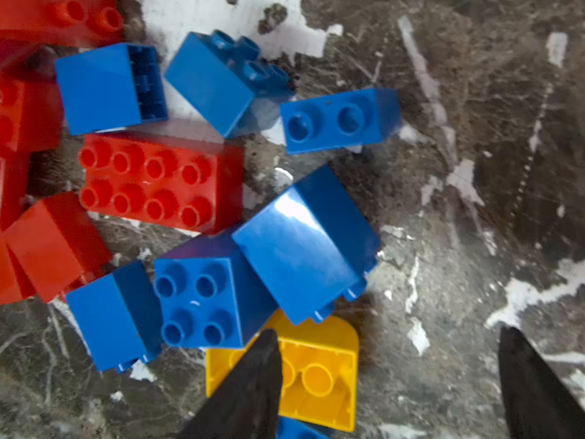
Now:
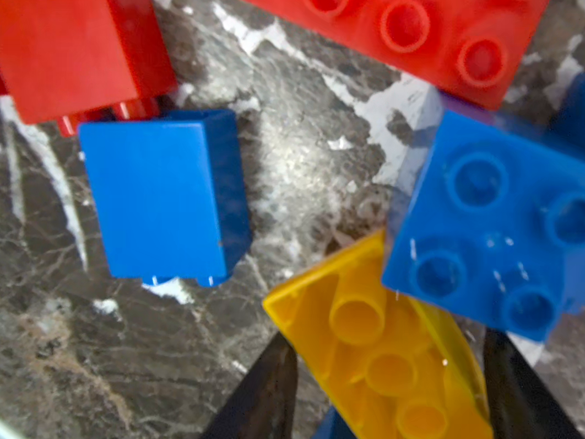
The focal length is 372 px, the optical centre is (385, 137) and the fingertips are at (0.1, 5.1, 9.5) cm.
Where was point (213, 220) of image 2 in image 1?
[131, 322]
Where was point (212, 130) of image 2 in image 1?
[120, 275]
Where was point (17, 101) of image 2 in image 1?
[39, 292]
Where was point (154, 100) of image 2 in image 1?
[99, 268]
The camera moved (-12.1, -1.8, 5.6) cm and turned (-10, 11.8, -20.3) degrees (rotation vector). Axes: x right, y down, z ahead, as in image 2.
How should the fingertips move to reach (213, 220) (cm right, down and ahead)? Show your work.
Match in image 1: (131, 322)
Lens distortion: small
With the camera's turn undone = (131, 322) rotated by (10, -11.8, 20.3) degrees = (-30, 151)
Parallax in x = -30 - 213 = -243 px
Pixels from centre = -30 - 385 = -415 px
Depth = (focal length · move right - pixels from centre · move ahead) / parallax = (372 · (-12.1) - (-415) · 5.6) / (-243) = (-4501.2 - (-2324)) / (-243) = -2177.2 / (-243) = 9.0 cm
Right of the camera = (x - centre x) · depth / focal length = (213 - 385) · 9.0 / 372 = -4.2 cm
Down from the camera = (y - centre y) · depth / focal length = (220 - 137) · 9.0 / 372 = 2.0 cm
From the fingertips = (right, down, depth) - fingertips = (-4.2, 2.0, 9.0) - (0.1, 5.1, 9.5) = (-4.3, -3.1, -0.5) cm
Between the fingers? no
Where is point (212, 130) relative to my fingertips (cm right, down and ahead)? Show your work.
Match in image 1: (120, 275)
Lens distortion: small
With the camera's turn undone = (120, 275) rotated by (10, -11.8, 20.3) degrees = (-33, 96)
Parallax in x = -33 - 212 = -245 px
Pixels from centre = -33 - 385 = -418 px
Depth = (focal length · move right - pixels from centre · move ahead) / parallax = (372 · (-12.1) - (-418) · 5.6) / (-245) = (-4501.2 - (-2340.8)) / (-245) = -2160.4 / (-245) = 8.8 cm
Right of the camera = (x - centre x) · depth / focal length = (212 - 385) · 8.8 / 372 = -4.1 cm
Down from the camera = (y - centre y) · depth / focal length = (130 - 137) · 8.8 / 372 = -0.2 cm
From the fingertips = (right, down, depth) - fingertips = (-4.1, -0.2, 8.8) - (0.1, 5.1, 9.5) = (-4.2, -5.3, -0.7) cm
Between the fingers? no
